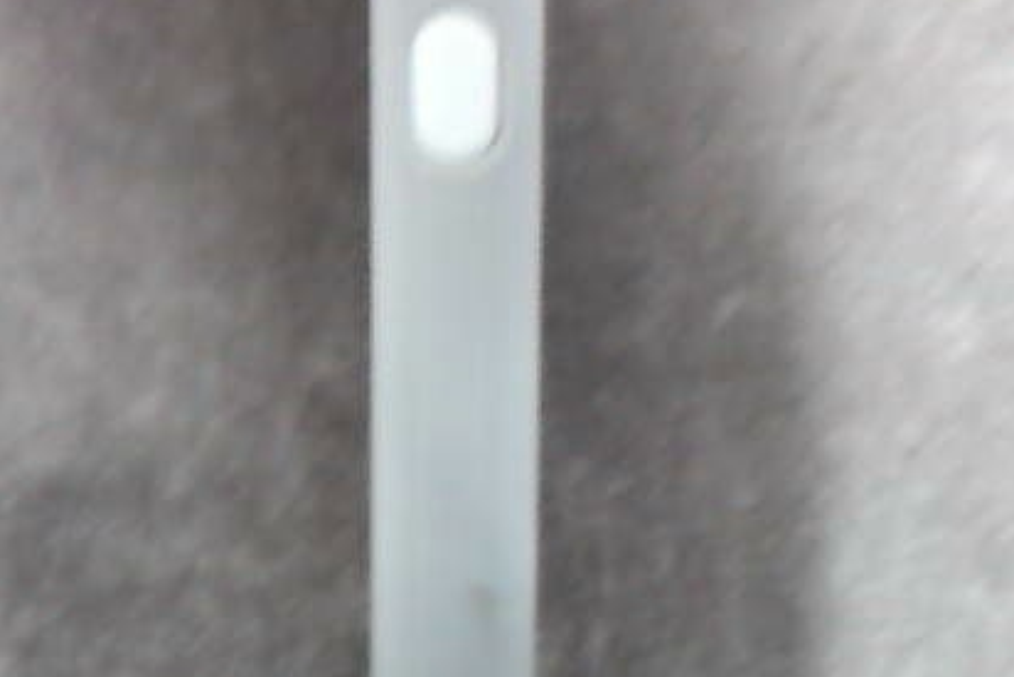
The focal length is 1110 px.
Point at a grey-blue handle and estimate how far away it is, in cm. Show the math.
Location: (456, 525)
Edge pixels: (370, 499), (537, 500)
Size in the image = √((537 − 370)² + (500 − 499)²) = 167 px
Physical size ≈ 1.9 cm
Distance from the camera = focal length × physical size ÷ size in the image = 1110 × 1.9 ÷ 167 = 12.6 cm
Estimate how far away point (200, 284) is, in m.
0.136
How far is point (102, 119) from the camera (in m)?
0.136
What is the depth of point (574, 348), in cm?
14.1
